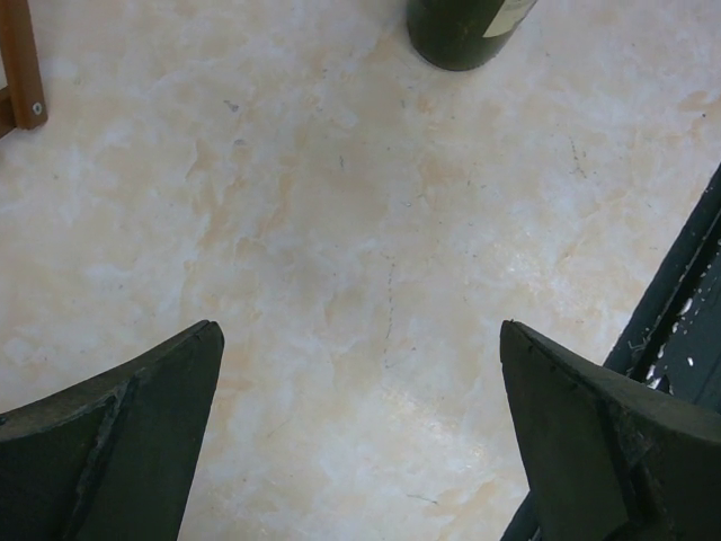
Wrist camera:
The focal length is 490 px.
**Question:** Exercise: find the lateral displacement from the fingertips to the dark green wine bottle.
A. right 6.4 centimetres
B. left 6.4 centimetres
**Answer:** A

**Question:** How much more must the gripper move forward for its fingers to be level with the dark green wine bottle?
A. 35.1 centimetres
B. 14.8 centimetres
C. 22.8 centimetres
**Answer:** C

